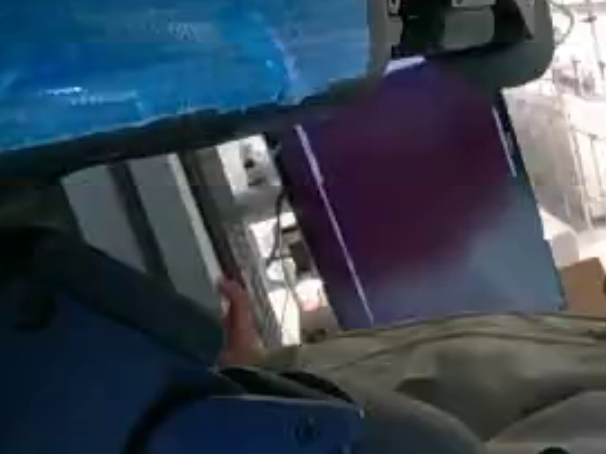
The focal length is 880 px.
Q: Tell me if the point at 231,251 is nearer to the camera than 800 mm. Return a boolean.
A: false
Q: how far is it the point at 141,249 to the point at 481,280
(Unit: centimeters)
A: About 50.3 cm, straight-line.
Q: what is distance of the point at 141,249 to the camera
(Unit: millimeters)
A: The depth is 1143 mm.
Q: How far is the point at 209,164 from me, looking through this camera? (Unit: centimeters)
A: It's 125.9 cm away.
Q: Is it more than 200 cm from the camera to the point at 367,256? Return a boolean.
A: false
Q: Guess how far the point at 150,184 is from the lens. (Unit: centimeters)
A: Approximately 113.3 cm.
